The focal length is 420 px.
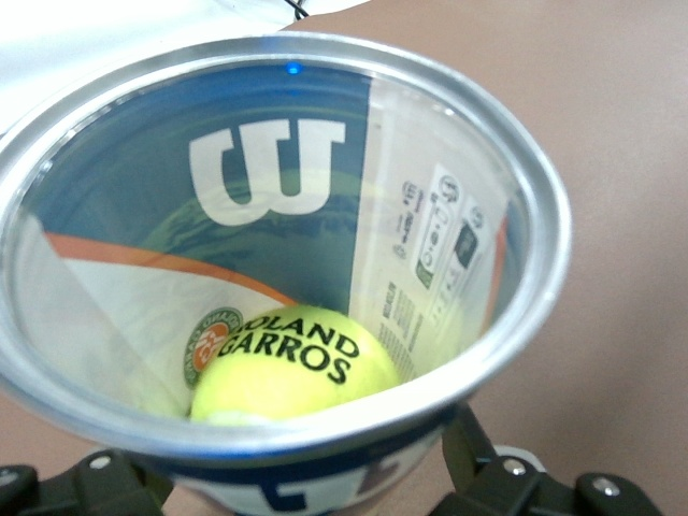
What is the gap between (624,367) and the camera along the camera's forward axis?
26.3 centimetres

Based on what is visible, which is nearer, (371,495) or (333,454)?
(333,454)

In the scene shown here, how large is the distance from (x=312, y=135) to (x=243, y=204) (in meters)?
0.035

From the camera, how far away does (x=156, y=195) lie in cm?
13.1

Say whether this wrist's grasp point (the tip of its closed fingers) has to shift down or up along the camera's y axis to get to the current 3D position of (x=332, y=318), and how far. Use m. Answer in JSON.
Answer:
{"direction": "up", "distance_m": 0.040}

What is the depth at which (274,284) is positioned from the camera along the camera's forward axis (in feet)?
0.558

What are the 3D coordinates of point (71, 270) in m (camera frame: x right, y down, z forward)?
(-0.075, 0.002, 0.112)

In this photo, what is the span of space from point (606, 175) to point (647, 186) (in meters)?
0.035

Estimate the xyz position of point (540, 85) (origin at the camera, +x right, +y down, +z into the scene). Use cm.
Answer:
(21.9, -20.2, 47.0)

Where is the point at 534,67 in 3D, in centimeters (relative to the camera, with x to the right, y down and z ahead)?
(22.5, -23.4, 49.6)

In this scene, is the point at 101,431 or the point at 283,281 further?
the point at 283,281

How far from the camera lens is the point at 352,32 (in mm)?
529

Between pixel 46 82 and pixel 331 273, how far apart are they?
455 millimetres

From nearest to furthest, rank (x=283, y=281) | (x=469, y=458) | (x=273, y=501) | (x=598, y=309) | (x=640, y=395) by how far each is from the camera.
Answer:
(x=273, y=501) → (x=469, y=458) → (x=283, y=281) → (x=640, y=395) → (x=598, y=309)

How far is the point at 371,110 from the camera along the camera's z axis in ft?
0.441

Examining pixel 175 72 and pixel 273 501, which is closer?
pixel 273 501

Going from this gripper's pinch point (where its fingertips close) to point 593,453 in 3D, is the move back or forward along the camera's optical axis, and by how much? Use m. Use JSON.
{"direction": "forward", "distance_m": 0.067}

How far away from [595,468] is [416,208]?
7.54 inches

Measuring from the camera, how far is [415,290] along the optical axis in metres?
0.154

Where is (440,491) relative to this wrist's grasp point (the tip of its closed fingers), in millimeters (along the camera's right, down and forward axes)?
(59, 58, 52)

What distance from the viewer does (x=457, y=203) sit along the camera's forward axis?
12.8 centimetres

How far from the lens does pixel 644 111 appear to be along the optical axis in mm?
448

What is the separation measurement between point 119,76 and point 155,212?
0.040m

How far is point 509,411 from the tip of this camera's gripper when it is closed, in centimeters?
13.4

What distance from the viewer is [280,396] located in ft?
0.431

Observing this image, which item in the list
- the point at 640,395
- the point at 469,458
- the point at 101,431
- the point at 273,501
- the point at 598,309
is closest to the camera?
the point at 101,431

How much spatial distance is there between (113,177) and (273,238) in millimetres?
58
